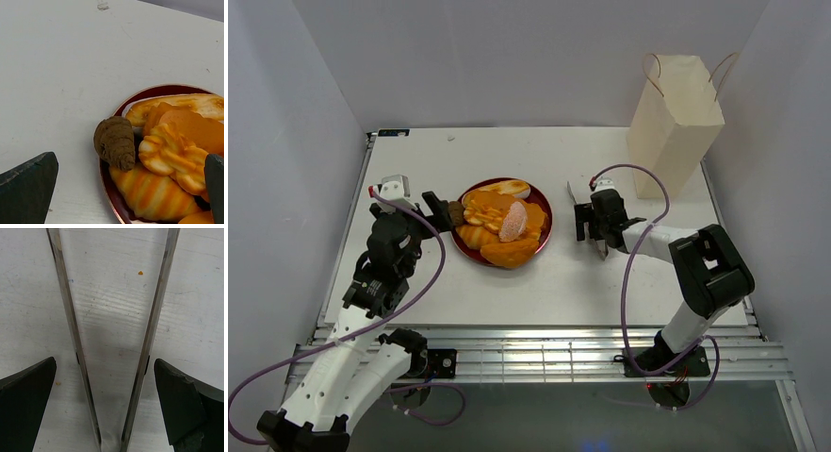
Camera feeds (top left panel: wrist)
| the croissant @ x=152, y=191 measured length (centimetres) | 12.1 |
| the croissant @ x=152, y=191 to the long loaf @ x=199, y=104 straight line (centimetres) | 18.0 |
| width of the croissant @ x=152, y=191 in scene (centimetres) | 6.4 |
